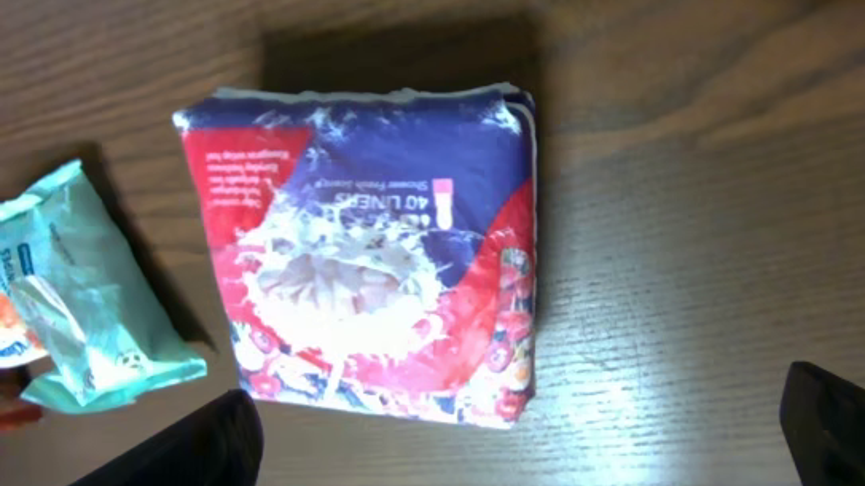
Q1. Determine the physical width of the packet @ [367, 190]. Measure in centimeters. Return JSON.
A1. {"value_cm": 12.2}

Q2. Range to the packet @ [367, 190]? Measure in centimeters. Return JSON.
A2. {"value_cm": 17.3}

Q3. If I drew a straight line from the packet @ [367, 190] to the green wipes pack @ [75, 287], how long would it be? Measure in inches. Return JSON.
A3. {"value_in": 7.0}

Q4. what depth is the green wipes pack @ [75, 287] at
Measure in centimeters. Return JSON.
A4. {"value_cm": 24.4}

